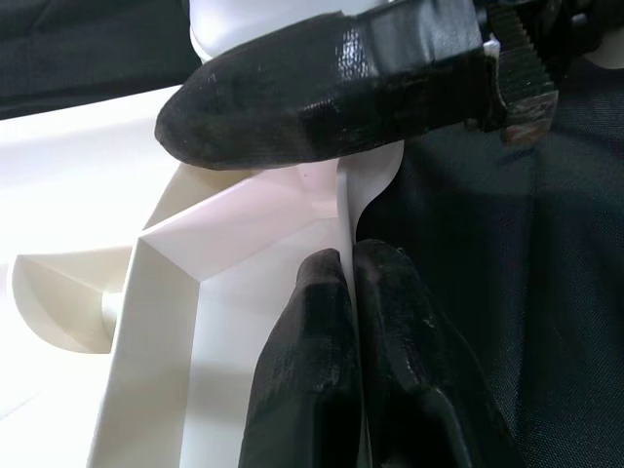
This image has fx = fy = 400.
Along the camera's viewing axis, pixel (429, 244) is 0.136 m out.
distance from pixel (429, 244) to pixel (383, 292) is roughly 0.072 m
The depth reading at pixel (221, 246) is 0.134 m.
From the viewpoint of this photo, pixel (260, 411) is 0.057 m away.
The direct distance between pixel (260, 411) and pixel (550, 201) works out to 0.124 m.
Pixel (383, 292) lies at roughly 0.069 m from the camera.
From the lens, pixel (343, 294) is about 0.072 m away.
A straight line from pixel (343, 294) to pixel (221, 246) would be 0.073 m long.
